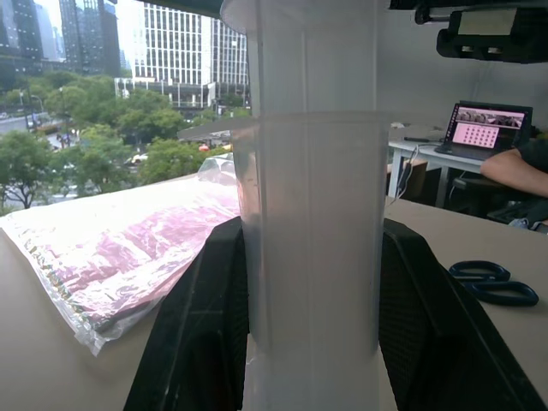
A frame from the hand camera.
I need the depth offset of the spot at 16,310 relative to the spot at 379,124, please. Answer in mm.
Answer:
The additional distance from the camera to the spot at 16,310, beyond the spot at 379,124, is 226 mm.
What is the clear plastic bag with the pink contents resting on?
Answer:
On the beige tabletop
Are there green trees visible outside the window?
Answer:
Yes, there are green trees outside.
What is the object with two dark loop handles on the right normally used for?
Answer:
Scissors are normally used for cutting things such as paper or packaging.
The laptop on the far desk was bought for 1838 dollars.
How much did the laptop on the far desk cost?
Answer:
1838 dollars
